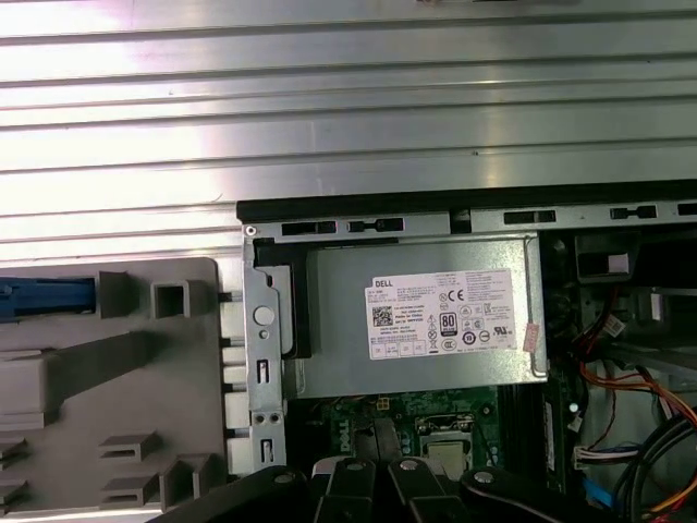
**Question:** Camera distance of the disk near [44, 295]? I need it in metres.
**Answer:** 0.280 meters

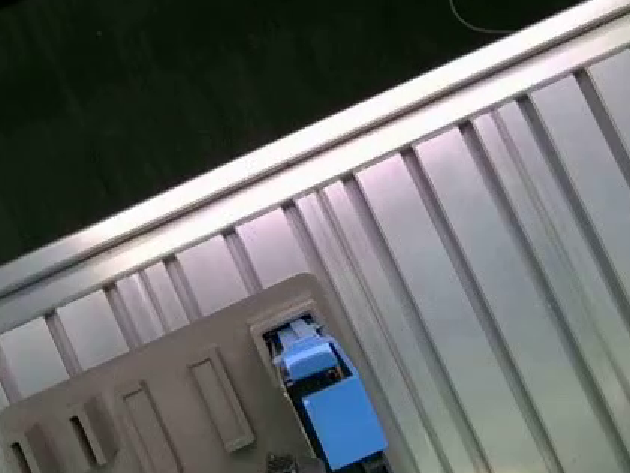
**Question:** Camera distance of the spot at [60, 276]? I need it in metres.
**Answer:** 0.351 meters

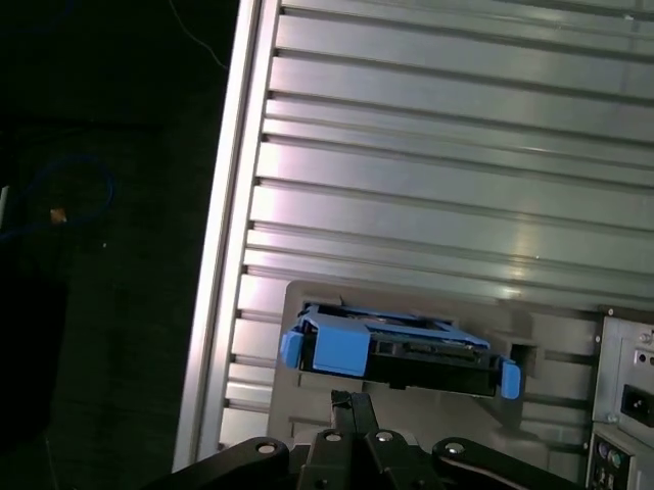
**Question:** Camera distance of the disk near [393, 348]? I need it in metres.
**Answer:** 0.204 meters

